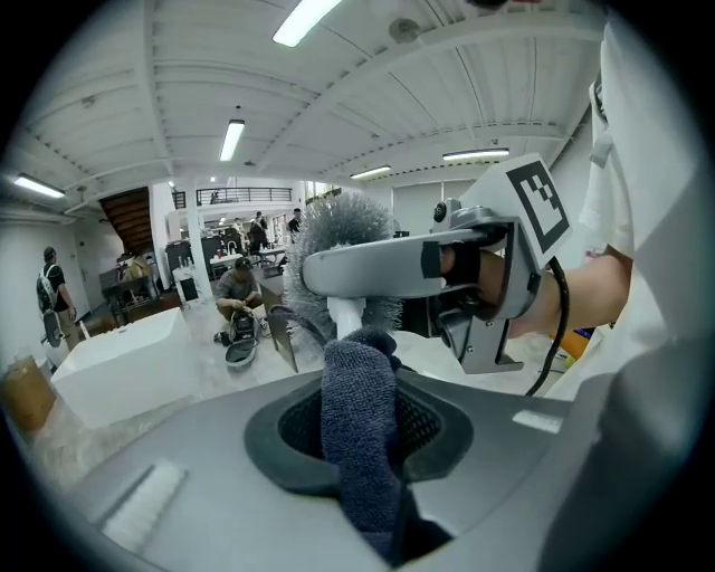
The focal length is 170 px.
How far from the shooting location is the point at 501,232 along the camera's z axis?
9.7cm

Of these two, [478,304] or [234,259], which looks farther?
[234,259]

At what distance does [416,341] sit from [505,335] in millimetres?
1801

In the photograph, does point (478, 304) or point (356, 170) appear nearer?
point (478, 304)

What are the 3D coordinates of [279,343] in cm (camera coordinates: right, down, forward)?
(-76.8, 59.0, 152.8)

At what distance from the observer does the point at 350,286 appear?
0.11 metres

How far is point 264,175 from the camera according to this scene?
3342 mm

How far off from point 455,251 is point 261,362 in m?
1.82

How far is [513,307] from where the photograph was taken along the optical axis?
0.319 ft

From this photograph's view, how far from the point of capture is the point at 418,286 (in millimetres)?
105

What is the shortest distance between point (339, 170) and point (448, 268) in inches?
207.45

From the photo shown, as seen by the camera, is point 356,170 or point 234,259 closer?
point 234,259

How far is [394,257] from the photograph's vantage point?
0.343ft

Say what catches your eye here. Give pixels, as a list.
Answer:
- cloth (361, 429)

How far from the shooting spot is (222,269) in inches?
127.45

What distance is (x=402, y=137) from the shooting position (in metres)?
2.72

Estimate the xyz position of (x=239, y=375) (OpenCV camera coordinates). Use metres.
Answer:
(-1.061, 0.830, 1.222)
